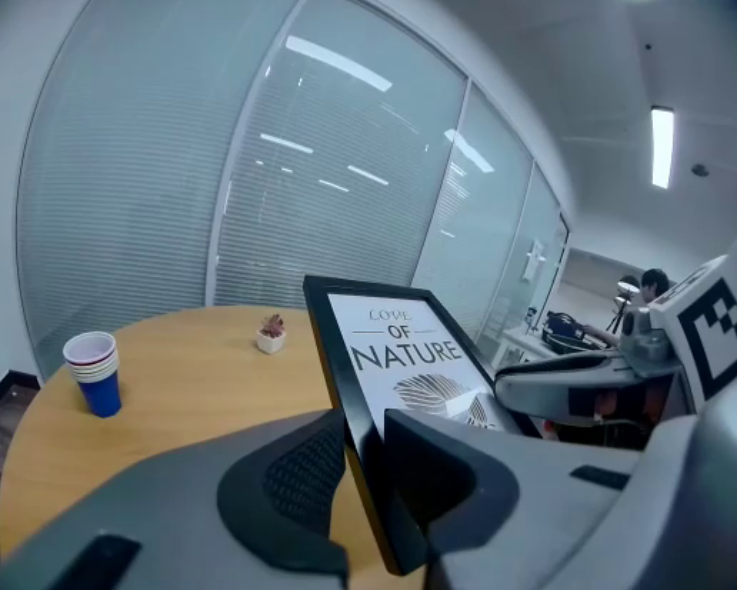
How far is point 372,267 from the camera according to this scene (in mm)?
1217

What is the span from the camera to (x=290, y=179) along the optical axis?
0.866 meters

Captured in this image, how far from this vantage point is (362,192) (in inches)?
40.98

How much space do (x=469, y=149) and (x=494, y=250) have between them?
0.885 meters

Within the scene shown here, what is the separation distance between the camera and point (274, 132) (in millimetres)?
759

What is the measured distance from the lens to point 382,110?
3.043ft

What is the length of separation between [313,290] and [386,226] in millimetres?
1092

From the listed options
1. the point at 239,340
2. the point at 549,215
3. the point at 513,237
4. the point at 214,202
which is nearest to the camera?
the point at 239,340

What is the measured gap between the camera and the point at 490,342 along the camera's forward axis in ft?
7.430

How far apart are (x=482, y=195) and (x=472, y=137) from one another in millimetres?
418

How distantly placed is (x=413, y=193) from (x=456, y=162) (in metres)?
0.424

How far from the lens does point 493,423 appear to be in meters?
0.131

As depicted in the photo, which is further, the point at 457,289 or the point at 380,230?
the point at 457,289

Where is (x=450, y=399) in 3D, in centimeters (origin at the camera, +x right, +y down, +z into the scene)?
(5.7, 7.2, 13.5)

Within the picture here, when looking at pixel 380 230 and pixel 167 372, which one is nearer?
pixel 167 372

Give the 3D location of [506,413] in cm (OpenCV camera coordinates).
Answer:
(10.8, 9.1, 13.8)

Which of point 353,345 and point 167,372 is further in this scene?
point 167,372

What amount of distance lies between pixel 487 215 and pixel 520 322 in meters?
1.810

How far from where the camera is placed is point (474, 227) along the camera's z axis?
151.9 cm

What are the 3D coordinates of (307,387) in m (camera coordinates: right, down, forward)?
(-0.122, 0.186, 0.401)

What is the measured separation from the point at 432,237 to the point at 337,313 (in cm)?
132.3

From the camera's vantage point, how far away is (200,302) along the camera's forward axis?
0.826 meters

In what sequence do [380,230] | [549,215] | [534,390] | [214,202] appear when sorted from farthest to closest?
[549,215] → [380,230] → [214,202] → [534,390]
